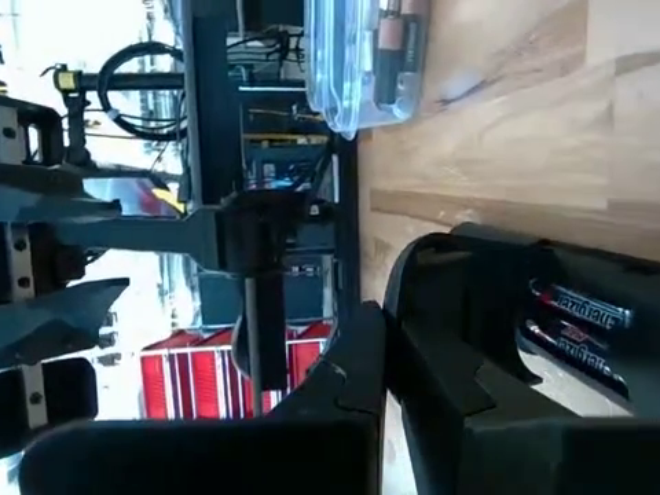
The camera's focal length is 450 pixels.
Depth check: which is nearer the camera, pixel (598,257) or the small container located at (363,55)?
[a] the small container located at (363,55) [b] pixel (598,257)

[b]

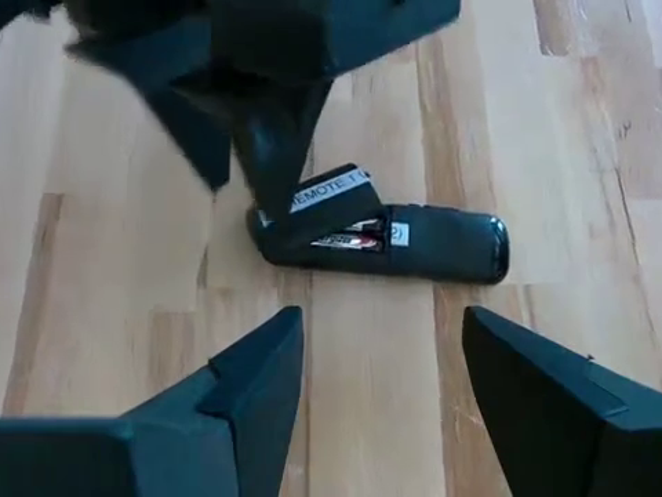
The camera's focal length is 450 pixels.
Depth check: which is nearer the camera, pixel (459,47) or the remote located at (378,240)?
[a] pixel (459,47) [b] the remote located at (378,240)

[b]

